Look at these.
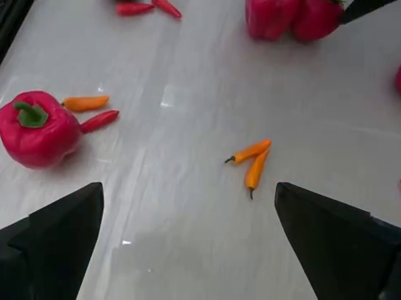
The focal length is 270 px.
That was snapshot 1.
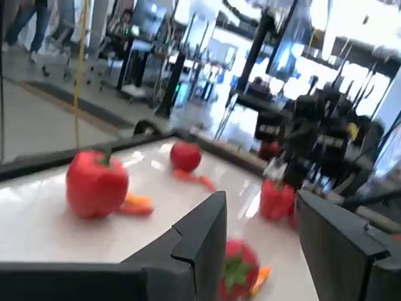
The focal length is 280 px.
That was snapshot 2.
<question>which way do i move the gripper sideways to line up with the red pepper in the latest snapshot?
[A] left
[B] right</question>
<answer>[A]</answer>
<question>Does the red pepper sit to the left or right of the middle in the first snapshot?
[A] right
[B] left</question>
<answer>[B]</answer>
